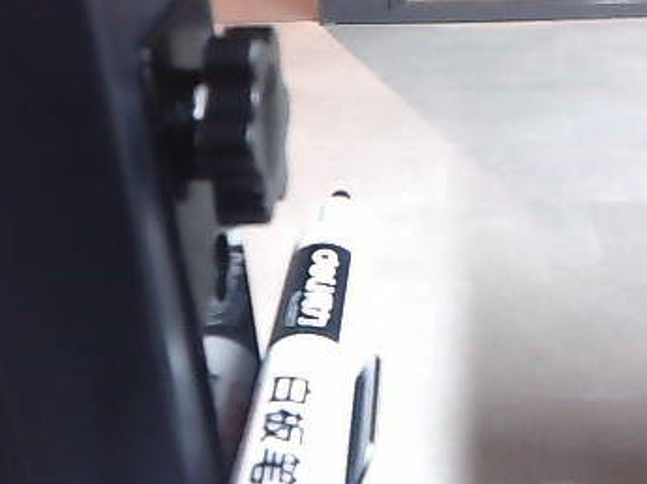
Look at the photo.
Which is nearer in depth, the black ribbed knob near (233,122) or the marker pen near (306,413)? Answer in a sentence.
Between the black ribbed knob near (233,122) and the marker pen near (306,413), the lens is nearest to the black ribbed knob.
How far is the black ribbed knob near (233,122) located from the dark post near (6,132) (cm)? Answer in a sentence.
Measured point to point, the black ribbed knob near (233,122) and the dark post near (6,132) are 2.2 cm apart.
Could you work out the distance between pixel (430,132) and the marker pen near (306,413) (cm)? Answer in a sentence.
The distance separating pixel (430,132) and the marker pen near (306,413) is roughly 196.4 cm.
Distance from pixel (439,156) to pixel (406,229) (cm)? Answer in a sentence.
As the crow flies, pixel (406,229) to pixel (439,156) is 31.5 cm.
